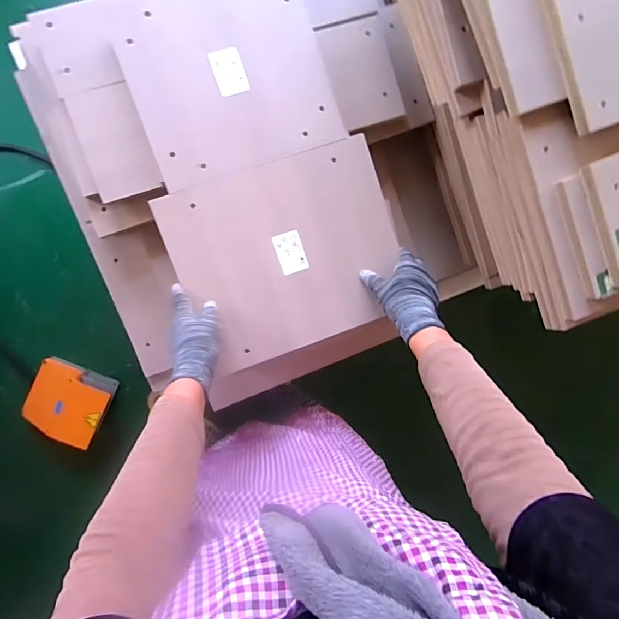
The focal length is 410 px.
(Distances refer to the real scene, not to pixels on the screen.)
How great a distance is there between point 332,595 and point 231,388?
1.861 feet

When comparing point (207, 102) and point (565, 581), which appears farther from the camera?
point (207, 102)

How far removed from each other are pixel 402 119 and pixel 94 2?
49.1 cm

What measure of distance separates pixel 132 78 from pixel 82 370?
0.91 metres

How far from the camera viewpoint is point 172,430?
435 mm

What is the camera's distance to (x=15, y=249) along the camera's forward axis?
45.40 inches

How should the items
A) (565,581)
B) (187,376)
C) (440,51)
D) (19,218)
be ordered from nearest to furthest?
1. (565,581)
2. (187,376)
3. (440,51)
4. (19,218)

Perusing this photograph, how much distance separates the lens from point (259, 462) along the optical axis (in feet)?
2.18

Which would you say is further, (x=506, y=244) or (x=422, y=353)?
(x=506, y=244)

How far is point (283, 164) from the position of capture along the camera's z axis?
61.9cm

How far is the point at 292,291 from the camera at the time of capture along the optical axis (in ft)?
2.09

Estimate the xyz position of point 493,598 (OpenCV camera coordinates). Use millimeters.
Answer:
(94, 148, 211)

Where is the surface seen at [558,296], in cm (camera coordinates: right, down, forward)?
(31.7, -1.6, 52.8)

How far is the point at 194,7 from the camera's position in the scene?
22.93 inches

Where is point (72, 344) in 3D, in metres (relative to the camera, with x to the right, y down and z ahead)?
(-0.697, 0.104, 1.217)

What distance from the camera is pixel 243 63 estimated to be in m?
0.60

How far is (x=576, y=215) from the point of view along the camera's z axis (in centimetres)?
48.9

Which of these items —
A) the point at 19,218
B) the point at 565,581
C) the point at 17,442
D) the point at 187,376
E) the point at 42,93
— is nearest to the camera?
the point at 565,581

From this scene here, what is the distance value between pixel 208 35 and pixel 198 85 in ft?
0.23

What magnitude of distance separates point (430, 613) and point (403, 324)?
38.0cm

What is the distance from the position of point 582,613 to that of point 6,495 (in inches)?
78.78

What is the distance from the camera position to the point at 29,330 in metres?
1.18

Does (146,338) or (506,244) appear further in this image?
(146,338)
